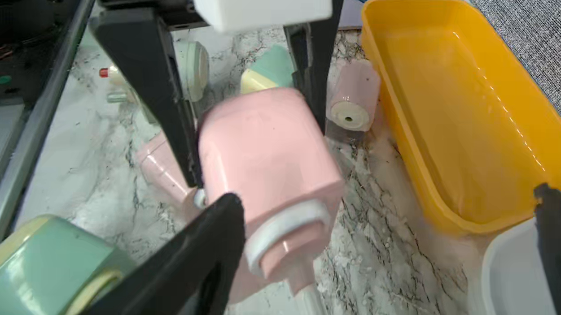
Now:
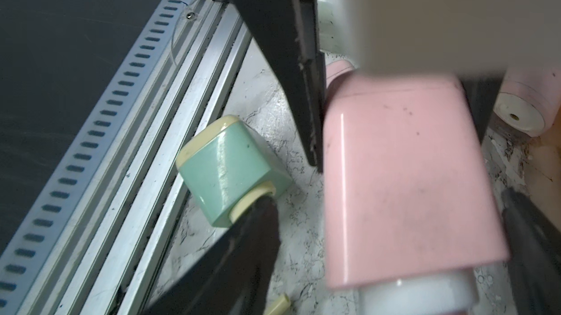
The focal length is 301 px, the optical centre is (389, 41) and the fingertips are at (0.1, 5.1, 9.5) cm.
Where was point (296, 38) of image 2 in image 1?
[170, 79]
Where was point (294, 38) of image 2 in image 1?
[168, 79]
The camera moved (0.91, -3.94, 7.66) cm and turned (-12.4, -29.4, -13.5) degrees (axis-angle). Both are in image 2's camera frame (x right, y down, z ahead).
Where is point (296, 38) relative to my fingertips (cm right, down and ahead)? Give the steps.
Match in image 1: (170, 79)
Lens distortion: small
Without the rotation = (170, 79) rotated by (12.4, 29.4, 13.5) degrees = (357, -15)
Parallax in x = 357 − 296 = 61 px
Pixels from centre = 357 − 389 = -32 px
Depth = (focal length × move right − pixels from centre × move ahead) / parallax = (301 × 0.91 − (-32) × 7.66) / 61 = (273.91 − (-245.12)) / 61 = 519.03 / 61 = 8.5 cm
Right of the camera = (x − centre x) × depth / focal length = (296 − 389) × 8.5 / 301 = -2.6 cm
Down from the camera = (y − centre y) × depth / focal length = (38 − 41) × 8.5 / 301 = -0.1 cm
Offset = (right, down, depth) − fingertips = (-2.6, -0.1, 8.5) − (0.1, 5.1, 9.5) = (-2.7, -5.2, -1.0) cm
Between the fingers? no
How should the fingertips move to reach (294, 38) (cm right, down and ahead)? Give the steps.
Match in image 1: (168, 79)
Lens distortion: small
Without the rotation = (168, 79) rotated by (12.4, 29.4, 13.5) degrees = (356, -15)
Parallax in x = 356 − 294 = 62 px
Pixels from centre = 356 − 389 = -33 px
Depth = (focal length × move right − pixels from centre × move ahead) / parallax = (301 × 0.91 − (-33) × 7.66) / 62 = (273.91 − (-252.78)) / 62 = 526.69 / 62 = 8.5 cm
Right of the camera = (x − centre x) × depth / focal length = (294 − 389) × 8.5 / 301 = -2.7 cm
Down from the camera = (y − centre y) × depth / focal length = (38 − 41) × 8.5 / 301 = -0.1 cm
Offset = (right, down, depth) − fingertips = (-2.7, -0.1, 8.5) − (0.1, 5.1, 9.5) = (-2.8, -5.2, -1.0) cm
Between the fingers? no
